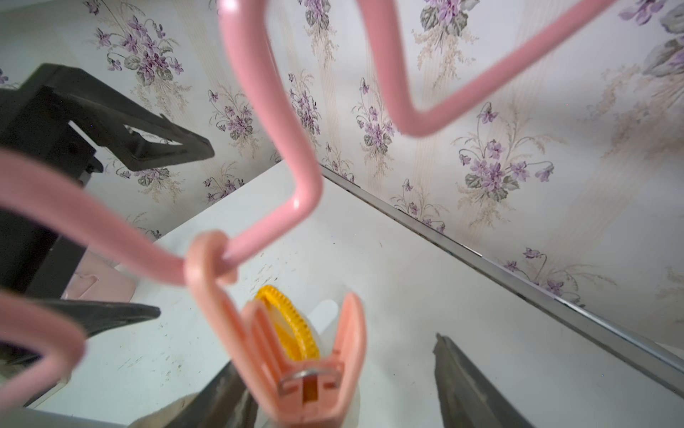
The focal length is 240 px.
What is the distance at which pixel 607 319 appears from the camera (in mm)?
315

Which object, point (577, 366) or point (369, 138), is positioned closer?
point (577, 366)

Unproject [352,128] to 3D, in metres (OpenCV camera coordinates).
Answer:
(0.017, -0.168, 0.516)

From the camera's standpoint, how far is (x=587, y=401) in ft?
0.857

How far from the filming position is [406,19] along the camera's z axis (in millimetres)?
336

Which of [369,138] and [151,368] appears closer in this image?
[151,368]

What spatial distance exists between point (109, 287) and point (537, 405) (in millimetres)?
624

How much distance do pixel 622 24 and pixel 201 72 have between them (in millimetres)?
652

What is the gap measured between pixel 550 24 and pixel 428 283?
32.1 centimetres

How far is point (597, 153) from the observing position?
27.0cm

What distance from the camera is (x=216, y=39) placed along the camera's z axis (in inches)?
20.21

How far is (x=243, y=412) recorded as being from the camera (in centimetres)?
8.0

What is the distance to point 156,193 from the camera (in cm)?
55.9

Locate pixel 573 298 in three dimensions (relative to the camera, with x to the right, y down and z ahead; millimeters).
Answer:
(323, 113, 338)

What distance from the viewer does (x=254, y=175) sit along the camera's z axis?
2.326 feet

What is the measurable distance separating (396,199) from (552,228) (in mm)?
262

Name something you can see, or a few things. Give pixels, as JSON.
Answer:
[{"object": "pink hanger", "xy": [274, 111]}]

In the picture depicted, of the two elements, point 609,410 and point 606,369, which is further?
point 606,369
